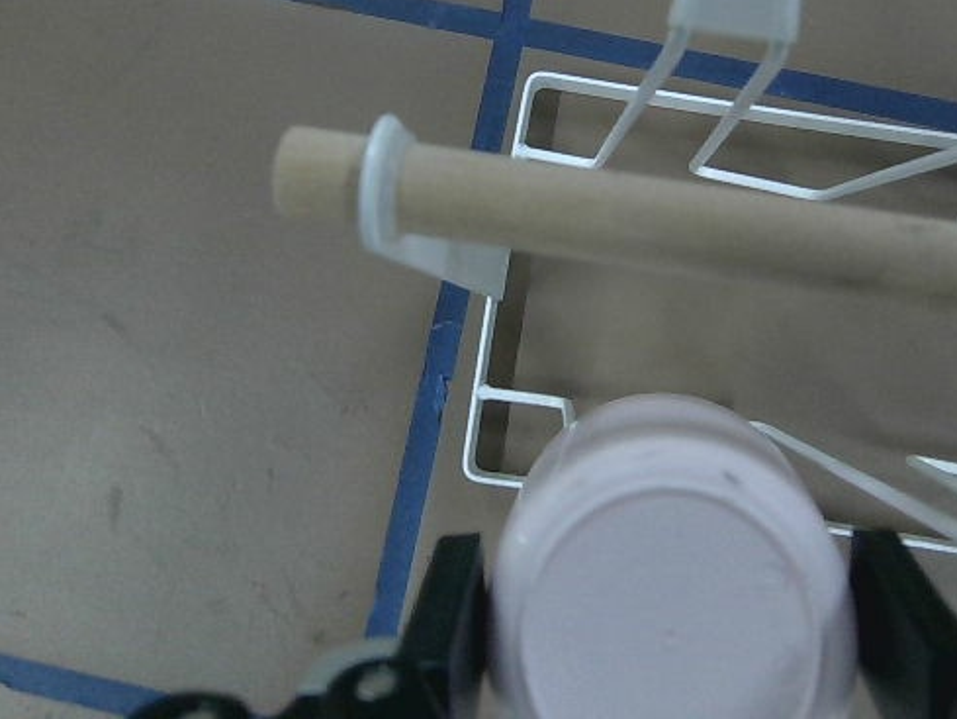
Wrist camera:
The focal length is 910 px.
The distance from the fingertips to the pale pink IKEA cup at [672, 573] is 2.3 cm.
